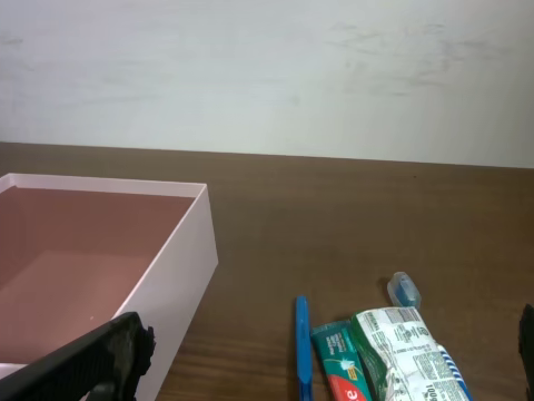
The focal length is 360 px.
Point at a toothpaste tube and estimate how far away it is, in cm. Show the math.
Position in the image: (335, 346)
Endpoints: (324, 369), (358, 359)
Span in pixels = √((358 - 324)² + (369 - 359)²) = 35 px
True span ≈ 2.6 cm
Distance from the camera = focal length · true span / span in pixels = 360 · 2.6 / 35 = 26.7 cm
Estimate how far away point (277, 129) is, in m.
0.61
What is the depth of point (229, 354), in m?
0.28
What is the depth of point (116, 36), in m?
0.55
